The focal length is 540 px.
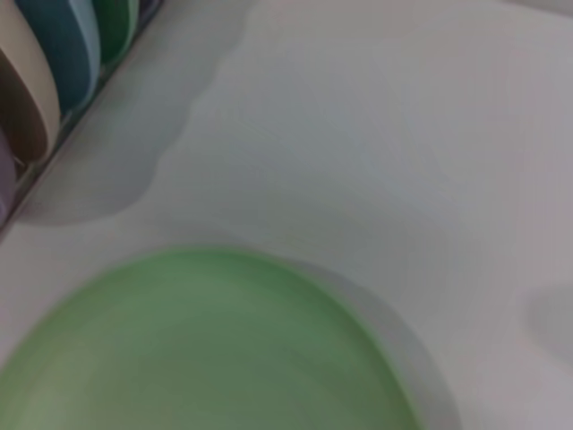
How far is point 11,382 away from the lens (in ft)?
0.901

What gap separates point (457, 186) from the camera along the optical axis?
0.299 meters

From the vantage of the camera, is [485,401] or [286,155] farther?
[286,155]

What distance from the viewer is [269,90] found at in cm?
34.2

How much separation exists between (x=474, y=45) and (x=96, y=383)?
28.3 cm

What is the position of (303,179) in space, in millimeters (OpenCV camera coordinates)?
(6, -21, 315)

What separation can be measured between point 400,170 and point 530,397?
132 mm

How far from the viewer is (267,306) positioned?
0.278m

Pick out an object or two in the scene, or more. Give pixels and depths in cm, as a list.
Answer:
- plate [205, 348]: 27.4 cm

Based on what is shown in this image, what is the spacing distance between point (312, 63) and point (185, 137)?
0.302 ft

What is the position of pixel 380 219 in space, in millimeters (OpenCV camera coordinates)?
(48, 1, 298)

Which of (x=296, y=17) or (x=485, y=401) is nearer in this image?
(x=485, y=401)

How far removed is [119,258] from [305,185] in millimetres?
114

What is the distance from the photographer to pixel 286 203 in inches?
12.23

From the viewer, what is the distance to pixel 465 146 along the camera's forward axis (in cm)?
30.8

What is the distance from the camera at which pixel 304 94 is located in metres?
0.336

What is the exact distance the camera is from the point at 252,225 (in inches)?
12.12
